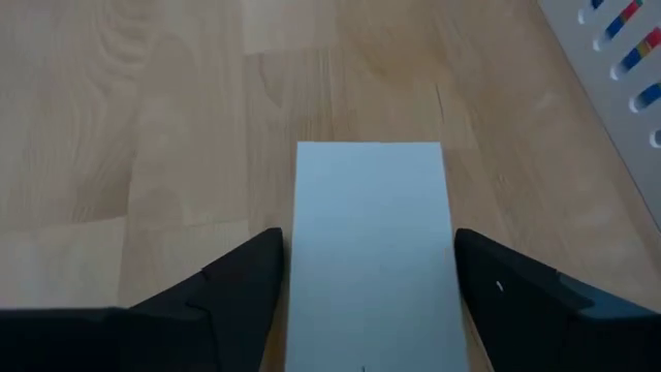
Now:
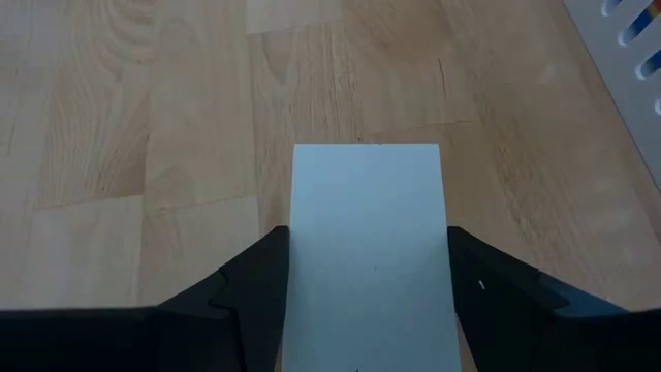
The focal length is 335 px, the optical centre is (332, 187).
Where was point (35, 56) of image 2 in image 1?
[18, 67]
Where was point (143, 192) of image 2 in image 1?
[126, 213]
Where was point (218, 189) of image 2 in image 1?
[207, 213]
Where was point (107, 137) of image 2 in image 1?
[91, 155]
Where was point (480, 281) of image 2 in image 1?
on the gripper
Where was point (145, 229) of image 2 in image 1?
[126, 254]
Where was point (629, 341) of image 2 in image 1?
on the gripper
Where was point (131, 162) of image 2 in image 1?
[115, 182]
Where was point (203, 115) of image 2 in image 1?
[195, 134]
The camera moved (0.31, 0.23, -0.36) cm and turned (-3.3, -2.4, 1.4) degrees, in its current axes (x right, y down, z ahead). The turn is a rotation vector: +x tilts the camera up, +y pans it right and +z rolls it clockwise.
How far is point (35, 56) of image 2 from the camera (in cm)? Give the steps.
Match in image 1: (18, 67)
Lens distortion: small
Without the rotation = (18, 67) rotated by (3.3, 2.4, -1.4) degrees = (34, 57)
Disparity in x = 34 - 35 = -1 px, too small to triangulate
Depth by eye ≈ 15.2 cm
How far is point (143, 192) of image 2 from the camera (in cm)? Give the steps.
Match in image 1: (126, 213)
Lens distortion: small
Without the rotation = (126, 213) rotated by (3.3, 2.4, -1.4) degrees = (146, 198)
Disparity in y = 198 - 192 = 6 px, too small to triangulate
Depth by eye ≈ 11.6 cm
